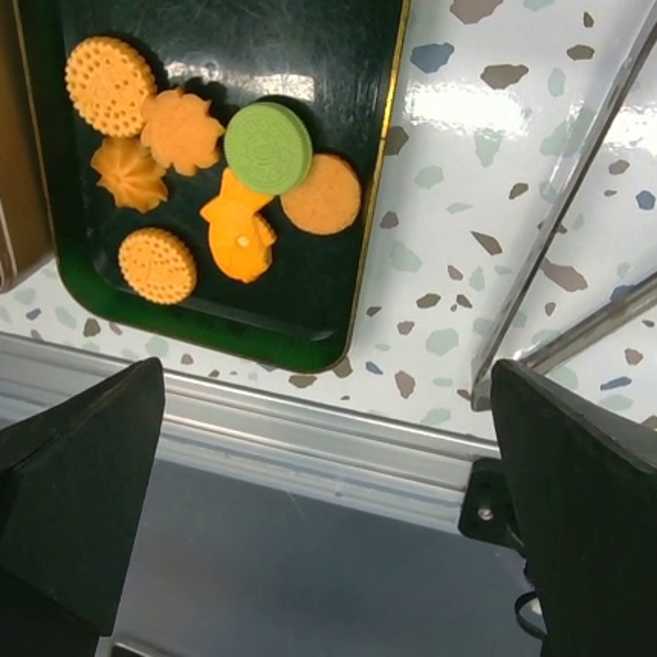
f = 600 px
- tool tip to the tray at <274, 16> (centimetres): 18.7
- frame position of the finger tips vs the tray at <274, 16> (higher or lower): lower
